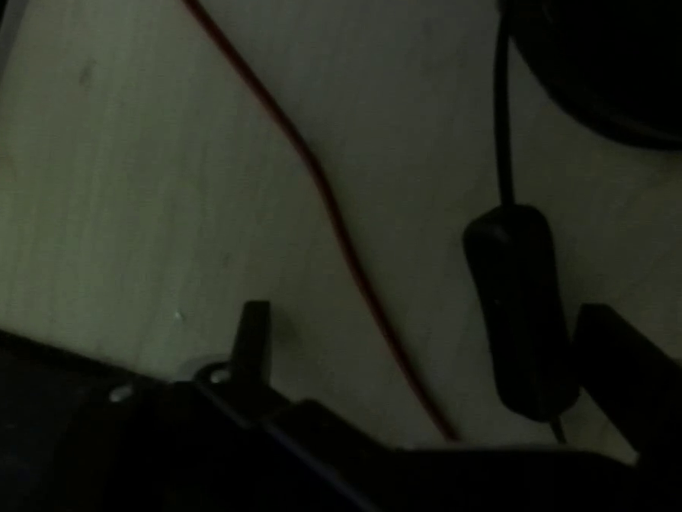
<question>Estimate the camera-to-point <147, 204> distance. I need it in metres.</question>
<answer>0.149 meters.</answer>
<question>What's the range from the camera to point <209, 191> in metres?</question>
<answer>I'd estimate 0.149 meters.</answer>
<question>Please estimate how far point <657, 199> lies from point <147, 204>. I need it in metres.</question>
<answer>The distance is about 0.142 meters.</answer>
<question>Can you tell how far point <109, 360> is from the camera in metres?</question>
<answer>Point <109, 360> sits about 0.156 meters away.</answer>
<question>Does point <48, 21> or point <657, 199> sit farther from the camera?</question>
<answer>I think point <657, 199>.</answer>
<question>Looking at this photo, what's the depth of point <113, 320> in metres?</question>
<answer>It's about 0.154 meters away.</answer>
